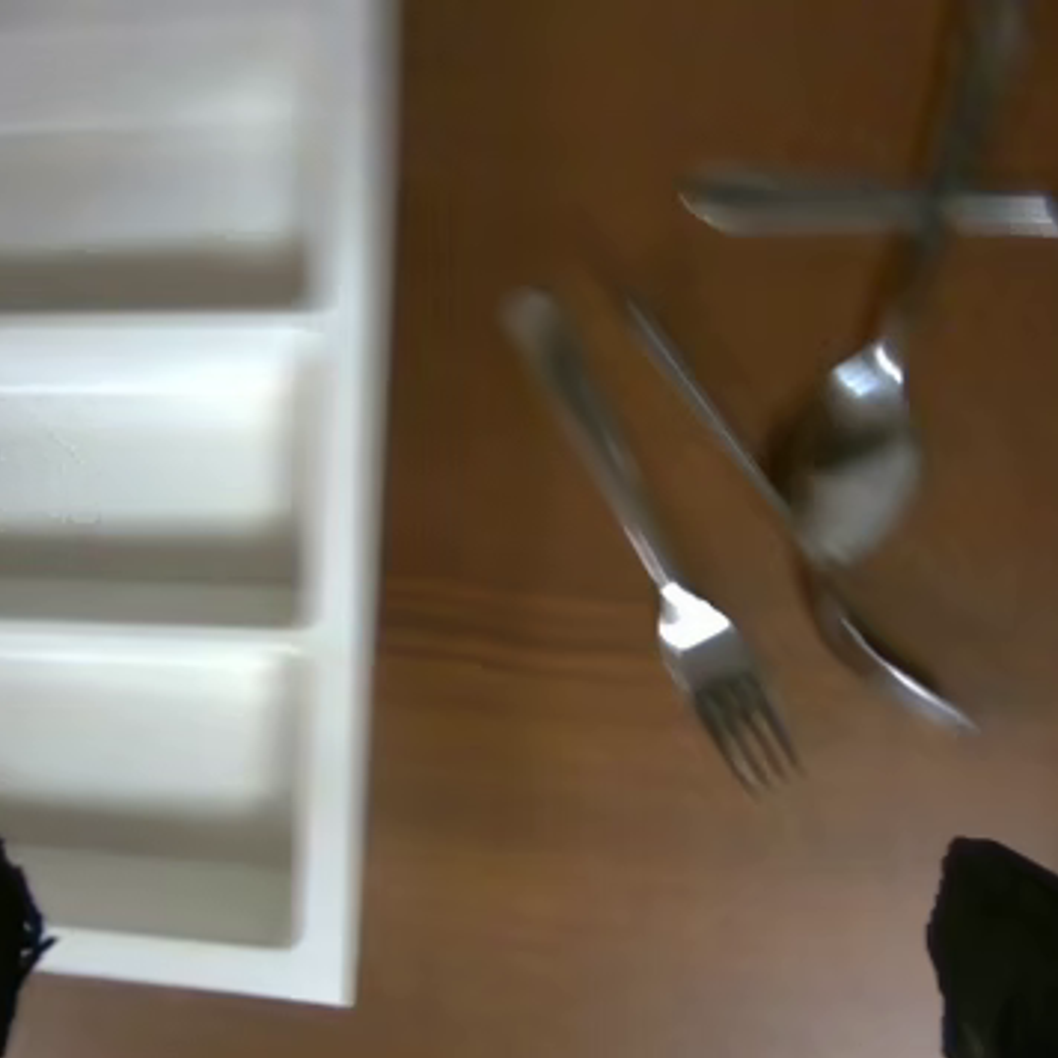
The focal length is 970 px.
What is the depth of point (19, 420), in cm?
37.0
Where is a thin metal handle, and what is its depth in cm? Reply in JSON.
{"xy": [530, 313], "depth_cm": 34.0}
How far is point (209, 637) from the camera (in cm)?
31.0
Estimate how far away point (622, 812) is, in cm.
33.4
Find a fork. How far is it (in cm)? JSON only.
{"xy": [702, 643], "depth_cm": 33.0}
